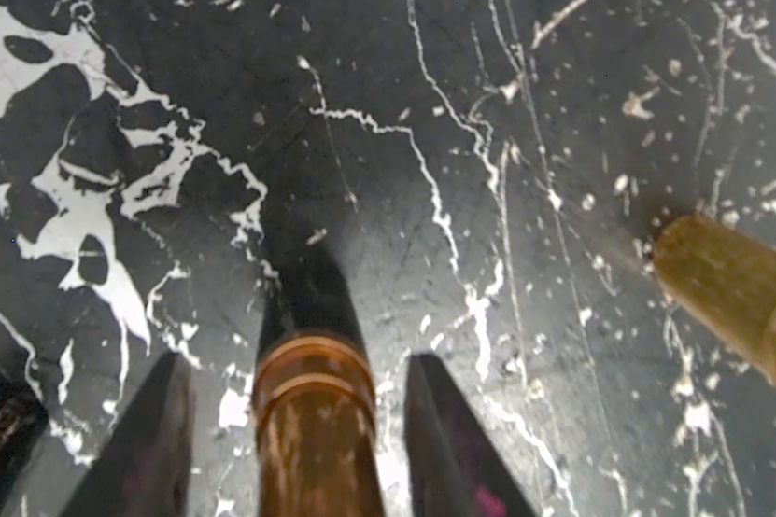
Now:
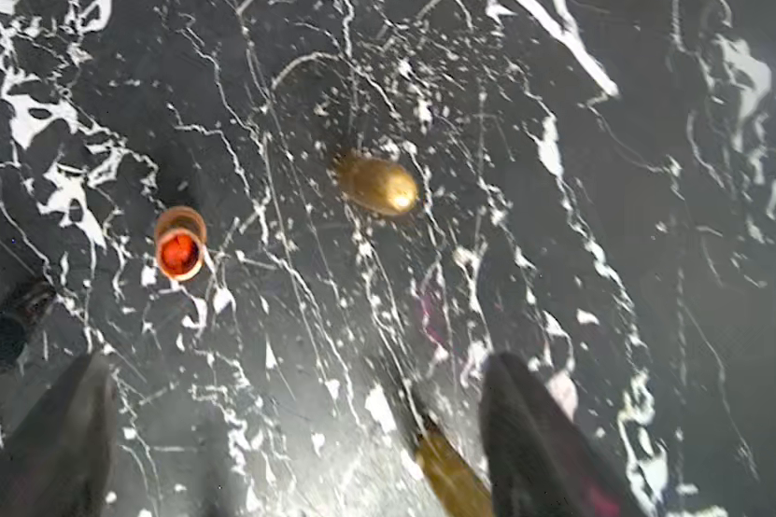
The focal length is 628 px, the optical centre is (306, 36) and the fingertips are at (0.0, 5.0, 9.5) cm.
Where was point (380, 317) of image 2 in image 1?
out of view
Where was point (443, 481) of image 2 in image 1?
out of view
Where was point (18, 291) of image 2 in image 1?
out of view
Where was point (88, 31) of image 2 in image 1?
out of view
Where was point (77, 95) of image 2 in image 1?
[107, 19]
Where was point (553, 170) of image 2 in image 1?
out of view
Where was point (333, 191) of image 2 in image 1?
[644, 288]
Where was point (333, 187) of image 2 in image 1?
[645, 278]
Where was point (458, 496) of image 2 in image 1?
out of view
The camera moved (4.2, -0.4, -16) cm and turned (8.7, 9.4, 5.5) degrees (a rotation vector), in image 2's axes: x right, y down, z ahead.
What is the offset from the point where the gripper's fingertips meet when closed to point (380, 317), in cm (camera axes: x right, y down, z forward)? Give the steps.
In image 1: out of view, so can't triangulate
Depth by eye ≈ 29.1 cm
Right of the camera ≈ 3.5 cm
Down from the camera ≈ 12.2 cm
From the fingertips = (right, down, depth) - fingertips = (3.5, 12.2, 29.1) - (0.0, 5.0, 9.5) = (3.5, 7.2, 19.6) cm
If I closed now, would that point be between the fingertips? no
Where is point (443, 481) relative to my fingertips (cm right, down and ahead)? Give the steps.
In image 1: out of view, so can't triangulate
Depth by eye ≈ 26.3 cm
Right of the camera ≈ 5.8 cm
Down from the camera ≈ 17.5 cm
From the fingertips = (right, down, depth) - fingertips = (5.8, 17.5, 26.3) - (0.0, 5.0, 9.5) = (5.8, 12.5, 16.8) cm
If I closed now, would that point be between the fingertips? no
